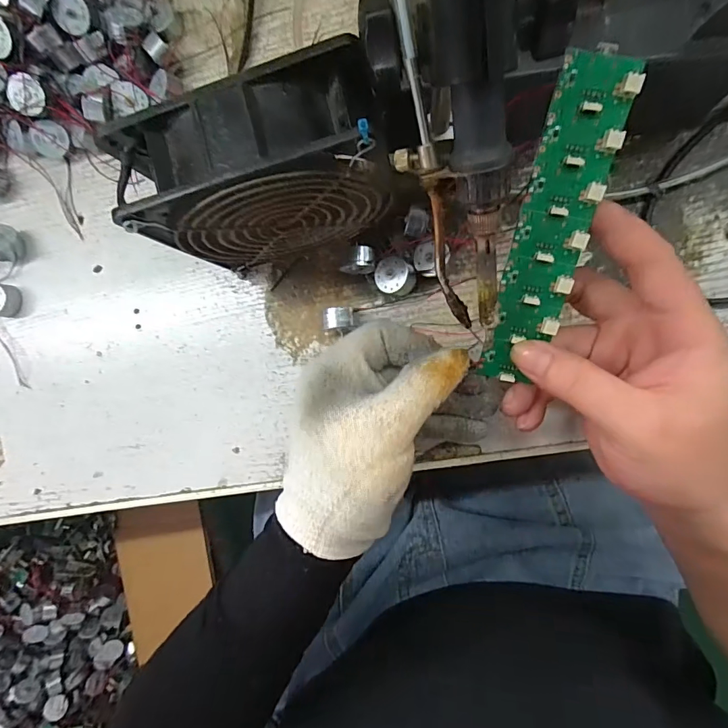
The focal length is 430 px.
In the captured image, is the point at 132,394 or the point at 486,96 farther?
the point at 132,394

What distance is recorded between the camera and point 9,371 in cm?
32.5

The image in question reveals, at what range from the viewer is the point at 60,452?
32.2 centimetres

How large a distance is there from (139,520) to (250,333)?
0.341 m

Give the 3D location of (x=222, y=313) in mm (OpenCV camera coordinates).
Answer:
(-99, -35, 305)

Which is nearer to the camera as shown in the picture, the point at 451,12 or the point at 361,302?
the point at 451,12

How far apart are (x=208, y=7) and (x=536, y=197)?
275 mm

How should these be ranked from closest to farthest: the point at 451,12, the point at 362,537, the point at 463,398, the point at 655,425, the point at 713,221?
1. the point at 451,12
2. the point at 655,425
3. the point at 362,537
4. the point at 463,398
5. the point at 713,221

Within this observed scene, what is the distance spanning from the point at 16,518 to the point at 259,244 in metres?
0.287

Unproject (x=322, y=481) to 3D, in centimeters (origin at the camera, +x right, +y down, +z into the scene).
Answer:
(-1.9, 5.4, 20.1)

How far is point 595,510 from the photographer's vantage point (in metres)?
0.368

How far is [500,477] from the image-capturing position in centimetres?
39.8

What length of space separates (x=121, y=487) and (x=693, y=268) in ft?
1.326

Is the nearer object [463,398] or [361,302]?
[463,398]

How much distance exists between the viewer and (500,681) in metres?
0.281

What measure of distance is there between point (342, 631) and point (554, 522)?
20.2 cm

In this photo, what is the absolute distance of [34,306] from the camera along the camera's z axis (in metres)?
0.327

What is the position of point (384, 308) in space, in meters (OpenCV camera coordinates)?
(0.014, -0.037, 0.287)

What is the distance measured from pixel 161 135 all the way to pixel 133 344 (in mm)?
171

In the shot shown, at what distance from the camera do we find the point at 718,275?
0.840 feet

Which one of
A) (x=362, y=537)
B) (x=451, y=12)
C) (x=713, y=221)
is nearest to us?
(x=451, y=12)

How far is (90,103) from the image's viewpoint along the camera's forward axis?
0.279 m

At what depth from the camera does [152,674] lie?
0.274m
